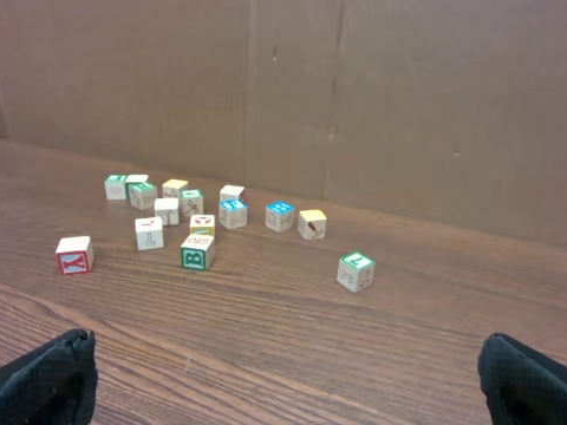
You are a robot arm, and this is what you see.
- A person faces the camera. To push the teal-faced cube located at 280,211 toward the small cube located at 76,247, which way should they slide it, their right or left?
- right
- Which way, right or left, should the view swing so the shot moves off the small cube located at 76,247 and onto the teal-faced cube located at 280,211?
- right
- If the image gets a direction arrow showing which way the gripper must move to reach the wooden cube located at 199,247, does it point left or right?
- left
